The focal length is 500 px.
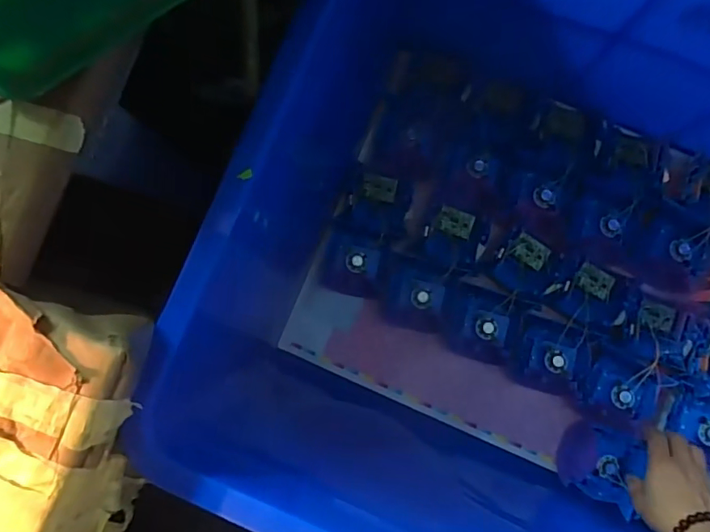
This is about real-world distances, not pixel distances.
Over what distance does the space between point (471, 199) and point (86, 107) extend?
456mm

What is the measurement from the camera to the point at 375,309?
0.614 meters

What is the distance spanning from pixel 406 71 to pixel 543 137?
0.188 meters

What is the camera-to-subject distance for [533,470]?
600 mm

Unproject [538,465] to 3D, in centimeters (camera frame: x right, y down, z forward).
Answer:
(22.1, 24.0, 60.4)

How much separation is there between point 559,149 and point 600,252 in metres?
0.133

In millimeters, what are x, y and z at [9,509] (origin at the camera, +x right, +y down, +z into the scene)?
(-166, 117, 241)

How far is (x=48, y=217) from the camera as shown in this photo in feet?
0.828

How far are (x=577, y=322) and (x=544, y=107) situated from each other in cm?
26.4

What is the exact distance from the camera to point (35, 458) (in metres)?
0.241

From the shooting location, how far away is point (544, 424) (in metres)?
0.617

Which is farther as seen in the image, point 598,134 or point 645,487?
point 598,134

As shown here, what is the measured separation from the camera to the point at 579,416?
600mm

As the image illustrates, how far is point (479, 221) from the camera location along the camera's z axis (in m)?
0.611

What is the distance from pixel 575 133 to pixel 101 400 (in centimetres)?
58.4

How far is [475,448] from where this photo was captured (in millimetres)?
600

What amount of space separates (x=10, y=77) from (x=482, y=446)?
0.575 metres

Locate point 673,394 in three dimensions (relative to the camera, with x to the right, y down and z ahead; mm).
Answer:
(382, 154, 603)

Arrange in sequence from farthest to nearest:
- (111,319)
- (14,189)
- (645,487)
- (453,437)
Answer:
(453,437) > (645,487) > (111,319) > (14,189)

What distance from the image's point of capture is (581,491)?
22.80 inches

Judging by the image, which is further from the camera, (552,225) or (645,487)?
(552,225)

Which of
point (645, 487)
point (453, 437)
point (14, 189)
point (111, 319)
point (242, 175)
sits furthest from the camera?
point (453, 437)

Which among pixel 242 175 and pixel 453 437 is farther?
pixel 453 437
